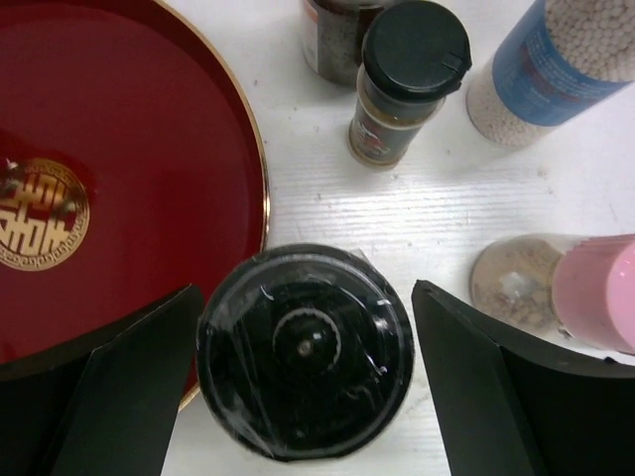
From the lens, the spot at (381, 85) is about 149 mm away.
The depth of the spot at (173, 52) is 249 mm.
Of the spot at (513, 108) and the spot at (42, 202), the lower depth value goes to the spot at (513, 108).
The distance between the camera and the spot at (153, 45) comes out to 250 mm.
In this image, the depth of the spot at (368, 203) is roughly 246 mm.
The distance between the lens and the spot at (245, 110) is 225 mm.
